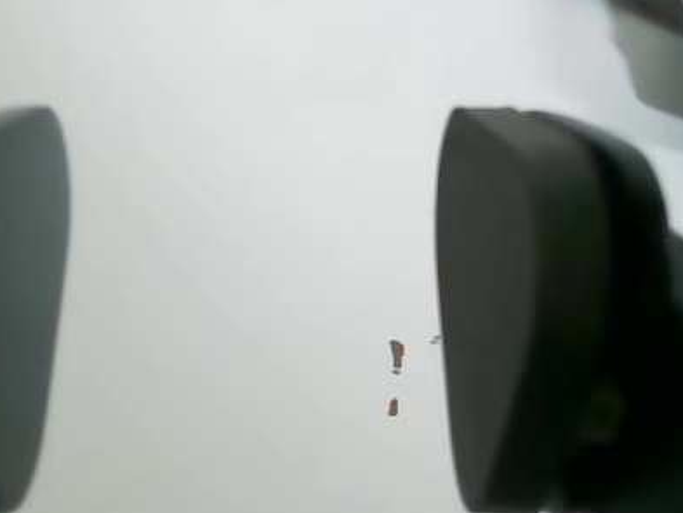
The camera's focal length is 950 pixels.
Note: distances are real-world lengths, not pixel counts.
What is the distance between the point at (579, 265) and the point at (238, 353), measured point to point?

18.0 centimetres.

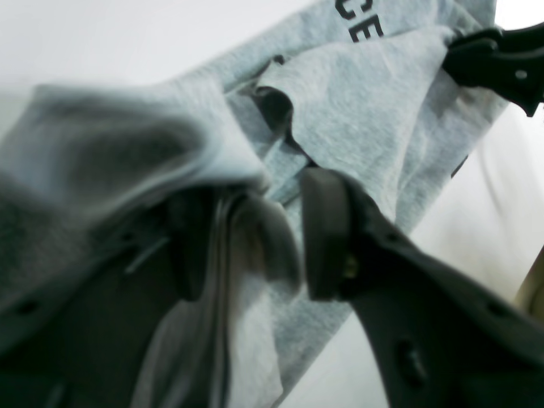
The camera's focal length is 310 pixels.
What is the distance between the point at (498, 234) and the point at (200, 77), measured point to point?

30.8 centimetres.

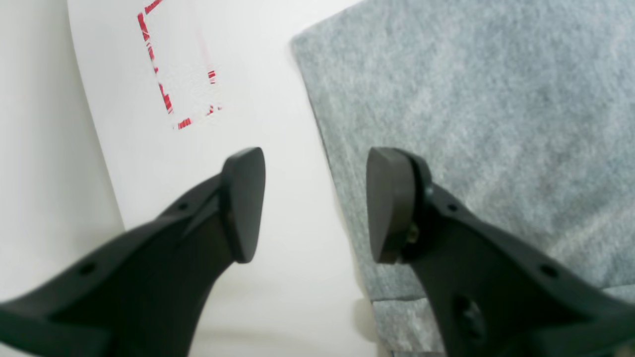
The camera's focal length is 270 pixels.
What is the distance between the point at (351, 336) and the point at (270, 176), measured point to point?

17.3 centimetres.

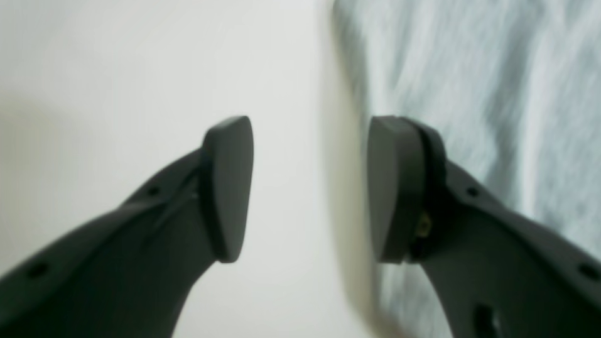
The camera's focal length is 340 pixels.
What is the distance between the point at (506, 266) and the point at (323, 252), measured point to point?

16.8 centimetres.

